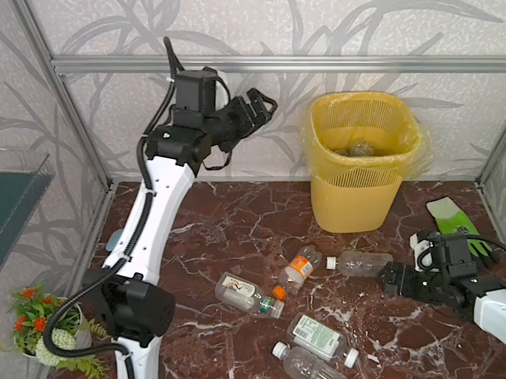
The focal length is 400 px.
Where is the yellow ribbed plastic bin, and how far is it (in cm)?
(362, 144), 107.8 cm
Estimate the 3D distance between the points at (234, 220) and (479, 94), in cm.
74.9
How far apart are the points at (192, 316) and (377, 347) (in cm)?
43.6
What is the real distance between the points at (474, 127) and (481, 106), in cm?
6.9
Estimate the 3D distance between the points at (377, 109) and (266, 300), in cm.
57.8
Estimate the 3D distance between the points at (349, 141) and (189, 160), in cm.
65.1
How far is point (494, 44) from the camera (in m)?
0.958
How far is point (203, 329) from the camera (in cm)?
92.9
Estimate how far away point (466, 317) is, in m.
0.637
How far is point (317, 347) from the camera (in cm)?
85.8
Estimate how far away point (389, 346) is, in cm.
90.5
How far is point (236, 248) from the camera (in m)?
1.084
